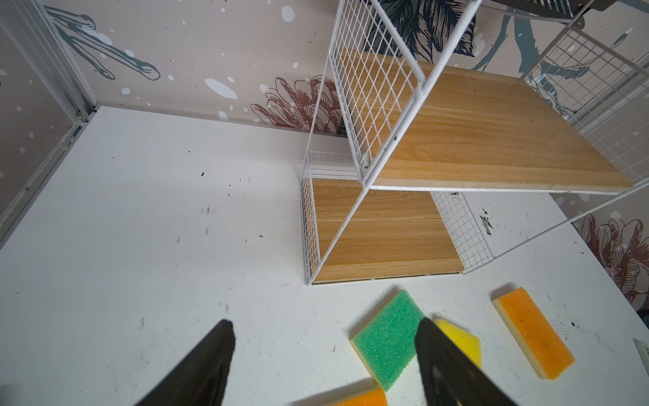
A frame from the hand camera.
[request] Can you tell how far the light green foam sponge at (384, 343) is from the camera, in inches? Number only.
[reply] 12.7
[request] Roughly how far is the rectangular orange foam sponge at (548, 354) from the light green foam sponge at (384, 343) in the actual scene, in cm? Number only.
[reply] 28.7
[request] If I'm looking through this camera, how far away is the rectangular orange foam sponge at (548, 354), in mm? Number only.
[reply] 370
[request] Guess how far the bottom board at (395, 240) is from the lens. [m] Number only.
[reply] 0.427
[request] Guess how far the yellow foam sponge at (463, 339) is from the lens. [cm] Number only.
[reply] 35.0
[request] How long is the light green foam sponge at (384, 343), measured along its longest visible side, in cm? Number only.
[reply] 11.6
